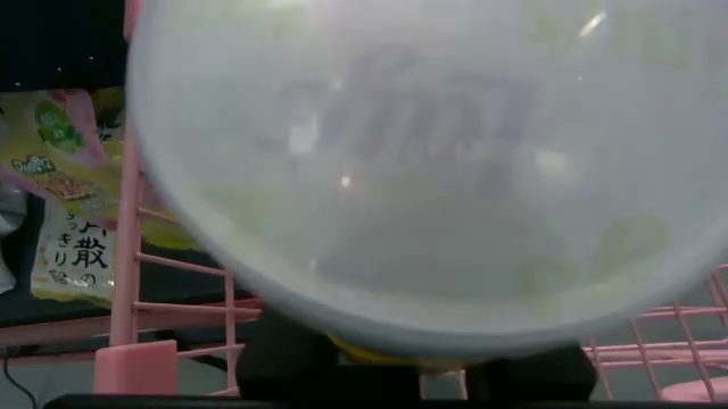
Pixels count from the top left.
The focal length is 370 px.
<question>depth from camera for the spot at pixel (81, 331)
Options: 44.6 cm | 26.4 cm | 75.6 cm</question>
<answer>44.6 cm</answer>
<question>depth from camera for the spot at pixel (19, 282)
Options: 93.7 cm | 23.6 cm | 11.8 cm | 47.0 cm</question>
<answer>47.0 cm</answer>
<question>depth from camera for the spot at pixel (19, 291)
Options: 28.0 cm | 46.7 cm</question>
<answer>46.7 cm</answer>
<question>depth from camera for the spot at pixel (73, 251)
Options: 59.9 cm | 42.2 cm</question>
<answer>42.2 cm</answer>
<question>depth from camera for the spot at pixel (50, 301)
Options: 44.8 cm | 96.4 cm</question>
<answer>44.8 cm</answer>
